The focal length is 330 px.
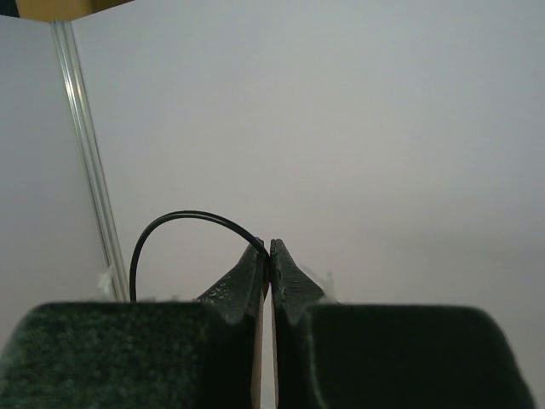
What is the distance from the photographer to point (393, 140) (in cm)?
50.5

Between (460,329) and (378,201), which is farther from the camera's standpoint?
(378,201)

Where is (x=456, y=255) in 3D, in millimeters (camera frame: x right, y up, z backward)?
(288, -81, -506)

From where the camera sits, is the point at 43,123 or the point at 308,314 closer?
the point at 308,314

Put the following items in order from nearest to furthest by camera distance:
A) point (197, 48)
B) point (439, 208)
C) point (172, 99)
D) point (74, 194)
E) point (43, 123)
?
point (439, 208) < point (197, 48) < point (172, 99) < point (43, 123) < point (74, 194)

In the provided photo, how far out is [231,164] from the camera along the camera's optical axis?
0.66m

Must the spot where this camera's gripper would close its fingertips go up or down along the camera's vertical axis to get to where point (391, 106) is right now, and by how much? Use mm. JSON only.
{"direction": "up", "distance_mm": 164}

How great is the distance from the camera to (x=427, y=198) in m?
0.50

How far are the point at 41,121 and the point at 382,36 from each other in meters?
0.75

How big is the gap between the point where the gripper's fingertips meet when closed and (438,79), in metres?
0.43

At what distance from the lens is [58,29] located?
0.76 meters

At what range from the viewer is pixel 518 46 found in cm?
40.8

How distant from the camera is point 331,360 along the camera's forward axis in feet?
0.10

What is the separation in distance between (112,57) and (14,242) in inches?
18.19

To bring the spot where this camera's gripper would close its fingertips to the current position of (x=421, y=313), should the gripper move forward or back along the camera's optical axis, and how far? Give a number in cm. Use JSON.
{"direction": "back", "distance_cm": 11.6}

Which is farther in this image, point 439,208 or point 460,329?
point 439,208

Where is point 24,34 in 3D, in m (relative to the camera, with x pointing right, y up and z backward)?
(-0.538, 0.367, -0.718)

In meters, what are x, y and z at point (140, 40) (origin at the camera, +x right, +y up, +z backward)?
(-0.270, 0.336, -0.682)

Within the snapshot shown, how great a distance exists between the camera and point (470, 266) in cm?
50.2

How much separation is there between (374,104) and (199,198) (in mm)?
406

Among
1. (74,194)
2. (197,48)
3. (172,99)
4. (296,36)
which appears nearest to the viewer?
(296,36)

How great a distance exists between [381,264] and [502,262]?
17.5cm

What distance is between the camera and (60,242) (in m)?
0.81

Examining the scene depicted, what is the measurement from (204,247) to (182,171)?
0.584ft

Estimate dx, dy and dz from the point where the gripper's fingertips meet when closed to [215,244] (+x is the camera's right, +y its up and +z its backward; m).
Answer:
(-0.116, -0.075, -0.590)

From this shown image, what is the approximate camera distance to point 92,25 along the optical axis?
0.73m

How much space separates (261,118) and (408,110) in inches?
9.81
